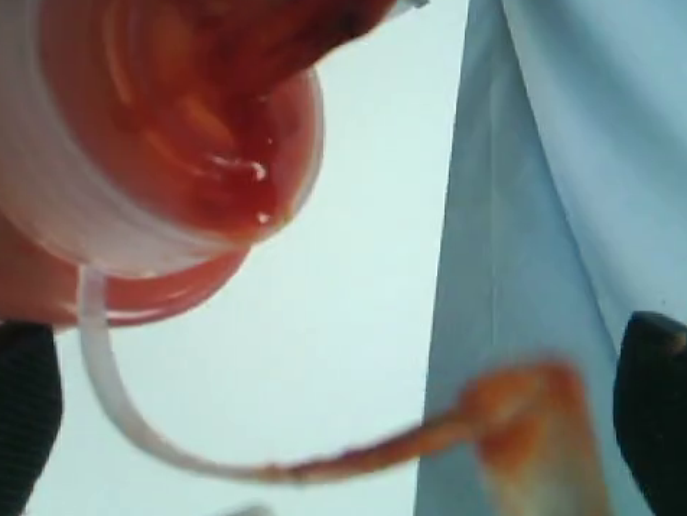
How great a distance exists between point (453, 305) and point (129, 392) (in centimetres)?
80.9

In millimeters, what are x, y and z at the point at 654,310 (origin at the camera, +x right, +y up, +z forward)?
(375, -61, 880)

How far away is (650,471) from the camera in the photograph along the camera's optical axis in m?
0.11

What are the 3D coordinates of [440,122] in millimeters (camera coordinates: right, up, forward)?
(80, 112, 580)

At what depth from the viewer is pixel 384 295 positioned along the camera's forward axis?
21.00 inches

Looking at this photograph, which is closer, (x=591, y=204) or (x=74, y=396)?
(x=74, y=396)

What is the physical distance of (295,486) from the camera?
0.46 meters

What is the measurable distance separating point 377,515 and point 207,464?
0.22 metres

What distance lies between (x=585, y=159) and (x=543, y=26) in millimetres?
186

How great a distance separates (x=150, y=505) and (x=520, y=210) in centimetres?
76.1

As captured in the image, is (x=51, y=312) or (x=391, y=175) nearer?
(x=51, y=312)

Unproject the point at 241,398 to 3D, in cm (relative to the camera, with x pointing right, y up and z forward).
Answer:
(-5.7, -7.9, 40.8)

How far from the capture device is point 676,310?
86.0cm

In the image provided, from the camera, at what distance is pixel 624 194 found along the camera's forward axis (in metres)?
0.89

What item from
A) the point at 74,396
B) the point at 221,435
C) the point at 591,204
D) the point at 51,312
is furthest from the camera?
the point at 591,204

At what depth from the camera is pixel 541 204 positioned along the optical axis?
0.98 m

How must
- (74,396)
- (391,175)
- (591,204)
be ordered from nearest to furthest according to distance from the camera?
1. (74,396)
2. (391,175)
3. (591,204)

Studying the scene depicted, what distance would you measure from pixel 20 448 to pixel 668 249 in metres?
0.86

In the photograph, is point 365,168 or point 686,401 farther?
point 365,168

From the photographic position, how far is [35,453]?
0.375 ft

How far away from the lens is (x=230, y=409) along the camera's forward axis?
1.315 ft

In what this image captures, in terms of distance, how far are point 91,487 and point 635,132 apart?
754 millimetres

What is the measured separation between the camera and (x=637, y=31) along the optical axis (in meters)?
0.84
